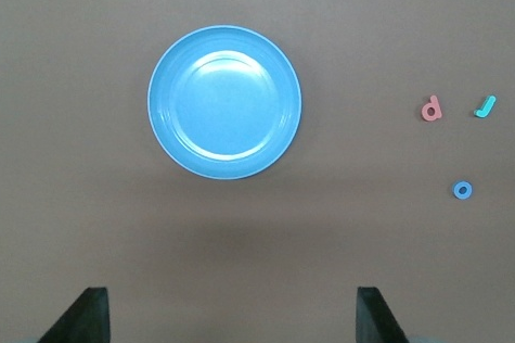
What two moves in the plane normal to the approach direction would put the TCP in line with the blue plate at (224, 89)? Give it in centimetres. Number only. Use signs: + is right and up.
[-3.7, 9.0]
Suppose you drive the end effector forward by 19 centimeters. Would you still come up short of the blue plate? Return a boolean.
True
